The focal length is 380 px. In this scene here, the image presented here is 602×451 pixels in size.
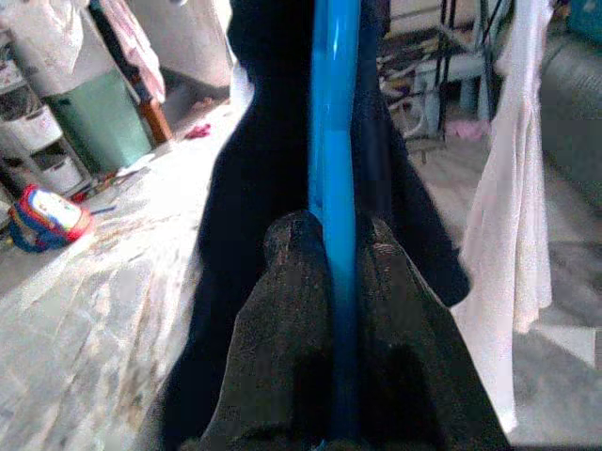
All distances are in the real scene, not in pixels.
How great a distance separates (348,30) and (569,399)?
3.186 feet

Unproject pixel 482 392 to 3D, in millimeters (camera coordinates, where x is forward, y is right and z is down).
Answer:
(57, 27, 25)

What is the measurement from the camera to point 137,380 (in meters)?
1.050

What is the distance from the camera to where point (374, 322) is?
61 millimetres

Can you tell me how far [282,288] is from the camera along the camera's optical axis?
2.59 inches

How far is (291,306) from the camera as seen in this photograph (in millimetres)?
62

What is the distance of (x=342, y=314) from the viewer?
70 mm

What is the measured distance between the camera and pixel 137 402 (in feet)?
3.263

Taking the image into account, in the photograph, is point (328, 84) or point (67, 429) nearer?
point (328, 84)

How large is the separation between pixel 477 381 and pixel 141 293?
142.2cm

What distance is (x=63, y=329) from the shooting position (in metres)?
1.282

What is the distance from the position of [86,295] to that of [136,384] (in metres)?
0.527

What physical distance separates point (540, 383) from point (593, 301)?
27.2 cm

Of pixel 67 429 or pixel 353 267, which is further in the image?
pixel 67 429

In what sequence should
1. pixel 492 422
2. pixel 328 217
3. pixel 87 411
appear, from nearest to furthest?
pixel 492 422, pixel 328 217, pixel 87 411

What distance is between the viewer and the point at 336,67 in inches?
3.30

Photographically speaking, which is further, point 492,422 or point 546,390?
point 546,390

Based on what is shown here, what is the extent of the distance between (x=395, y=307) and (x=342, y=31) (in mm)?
59

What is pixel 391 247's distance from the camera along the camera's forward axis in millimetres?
75

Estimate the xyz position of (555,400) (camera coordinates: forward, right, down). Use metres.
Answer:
(0.784, 0.525, 0.367)

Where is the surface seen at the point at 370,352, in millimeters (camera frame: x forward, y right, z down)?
(61, 11, 21)

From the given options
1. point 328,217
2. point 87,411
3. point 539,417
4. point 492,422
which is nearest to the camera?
point 492,422

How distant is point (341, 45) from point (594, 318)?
108.6cm
